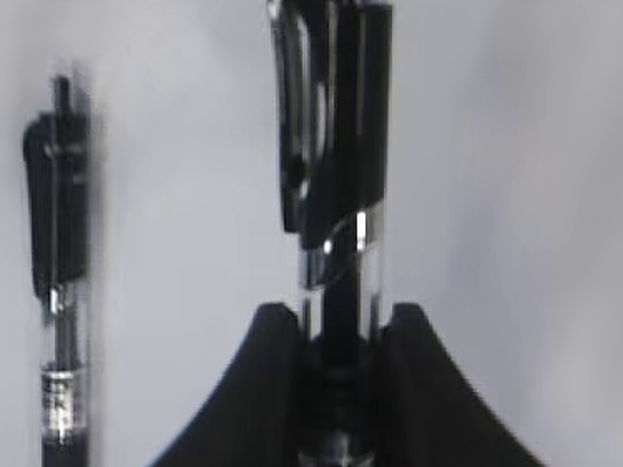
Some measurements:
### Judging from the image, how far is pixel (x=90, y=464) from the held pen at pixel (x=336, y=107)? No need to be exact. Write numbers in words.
seven inches

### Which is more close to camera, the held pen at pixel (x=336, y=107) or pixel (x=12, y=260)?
the held pen at pixel (x=336, y=107)

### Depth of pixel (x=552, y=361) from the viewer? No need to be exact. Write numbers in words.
eight inches

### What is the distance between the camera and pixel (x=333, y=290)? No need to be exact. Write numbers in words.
four inches

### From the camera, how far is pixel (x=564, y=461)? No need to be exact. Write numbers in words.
nine inches

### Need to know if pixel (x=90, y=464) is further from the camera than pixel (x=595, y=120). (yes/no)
yes

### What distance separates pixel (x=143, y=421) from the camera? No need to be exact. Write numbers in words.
nine inches

